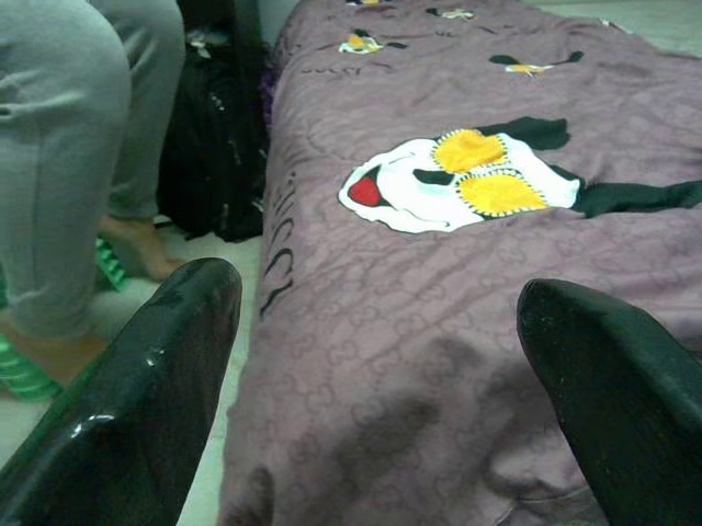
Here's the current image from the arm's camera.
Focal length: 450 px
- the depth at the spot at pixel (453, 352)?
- 19.7 centimetres
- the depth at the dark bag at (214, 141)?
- 99.5 centimetres
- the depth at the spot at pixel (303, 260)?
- 31.7 centimetres
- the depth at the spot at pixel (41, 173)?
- 48.3 centimetres
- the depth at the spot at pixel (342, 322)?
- 23.5 centimetres
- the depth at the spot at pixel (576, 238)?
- 26.2 centimetres
